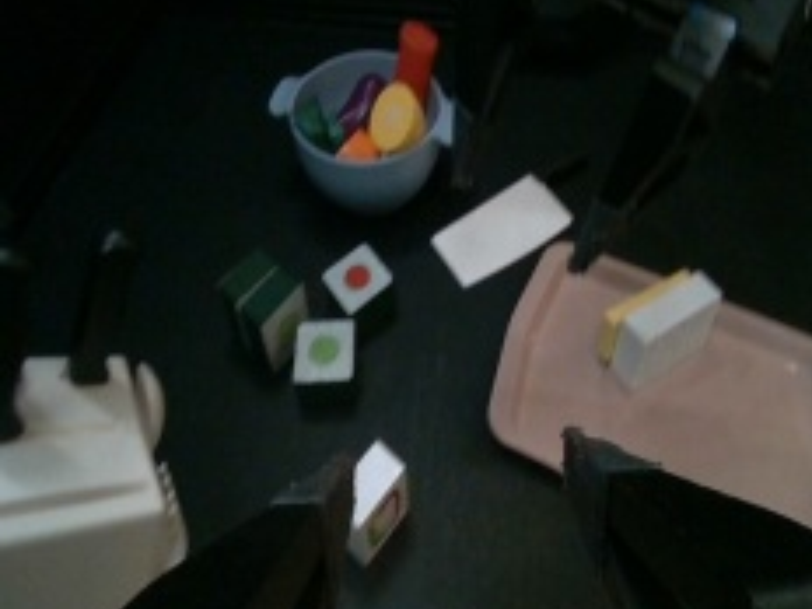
**depth of the white card
(in centimetres) Answer in JSON.**
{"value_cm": 42.0}

**The white card less wide than 7cm? Answer in JSON.**
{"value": true}

**What's the span of the white card along its longest direction in centimetres? Answer in JSON.**
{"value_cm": 10.1}

